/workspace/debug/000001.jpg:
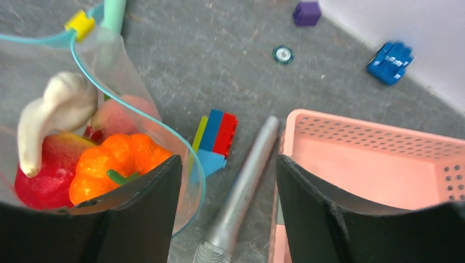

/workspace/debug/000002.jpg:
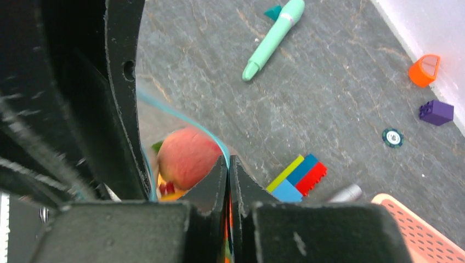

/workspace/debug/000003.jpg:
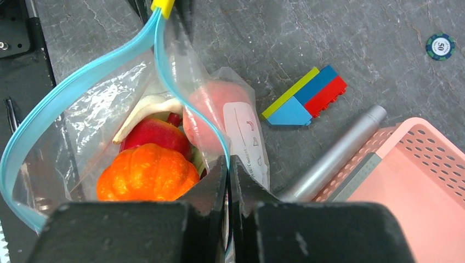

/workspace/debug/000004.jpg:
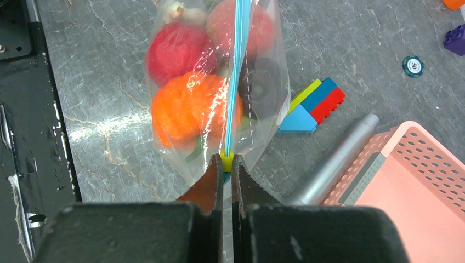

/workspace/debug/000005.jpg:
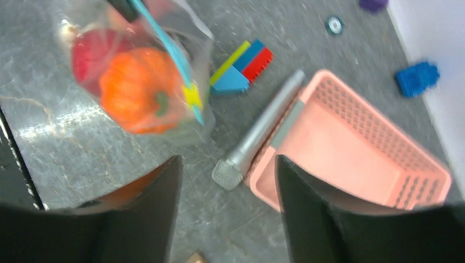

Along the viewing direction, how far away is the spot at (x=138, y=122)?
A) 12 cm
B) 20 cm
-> B)
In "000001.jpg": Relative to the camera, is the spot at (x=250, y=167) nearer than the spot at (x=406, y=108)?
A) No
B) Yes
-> B)
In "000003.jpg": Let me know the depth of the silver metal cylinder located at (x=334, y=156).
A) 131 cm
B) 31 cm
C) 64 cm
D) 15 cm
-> B)
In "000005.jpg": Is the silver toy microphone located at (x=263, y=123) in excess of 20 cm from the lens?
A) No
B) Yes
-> B)
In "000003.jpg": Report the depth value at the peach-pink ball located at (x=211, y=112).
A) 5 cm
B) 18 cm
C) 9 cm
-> B)
